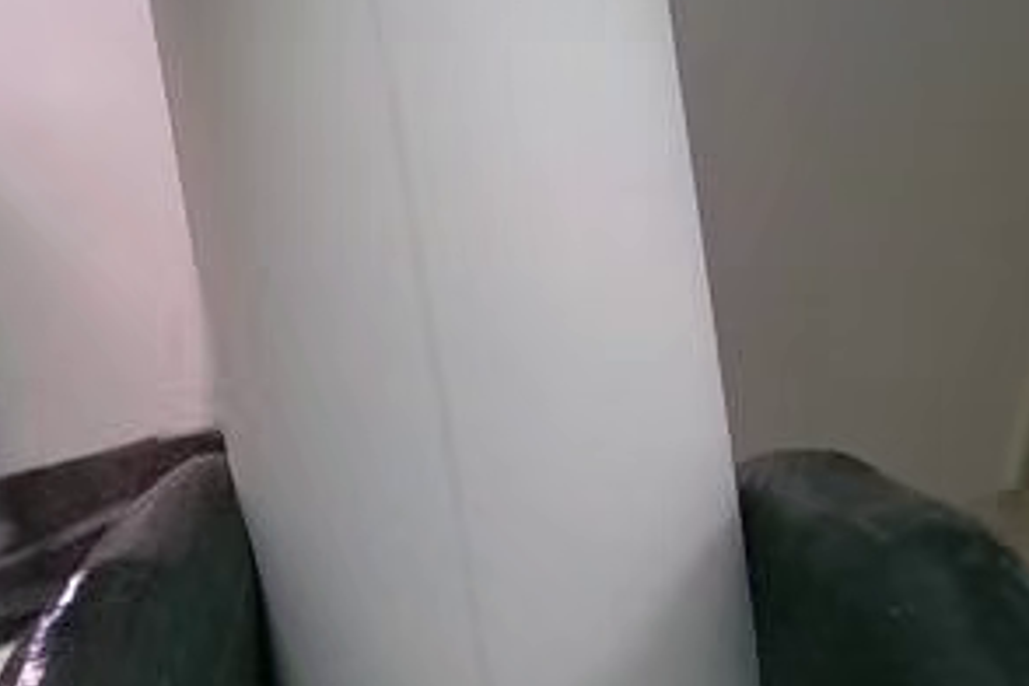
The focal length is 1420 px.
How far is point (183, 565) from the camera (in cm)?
8.2
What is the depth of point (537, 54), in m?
0.08
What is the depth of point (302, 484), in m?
0.08
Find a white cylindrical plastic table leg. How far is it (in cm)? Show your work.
Location: (435, 400)
Opposite edges: (231, 467), (723, 395)
Size in the image = sqrt((723 - 231)^2 + (467 - 395)^2) = 497 px
True size: about 3.0 cm
Depth = focal length * true size / size in the image = 1420 * 3.0 / 497 = 8.6 cm
